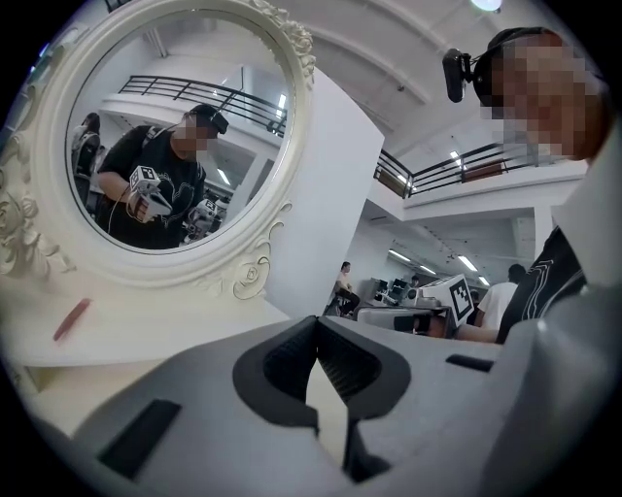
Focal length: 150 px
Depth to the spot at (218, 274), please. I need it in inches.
11.7 in.
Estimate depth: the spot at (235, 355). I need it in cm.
5.0 cm.
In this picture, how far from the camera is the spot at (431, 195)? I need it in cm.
211.5 cm.
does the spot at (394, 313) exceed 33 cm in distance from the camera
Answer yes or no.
No.
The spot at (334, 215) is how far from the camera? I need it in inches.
28.9 in.
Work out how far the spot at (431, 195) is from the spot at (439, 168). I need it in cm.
117.1 cm.
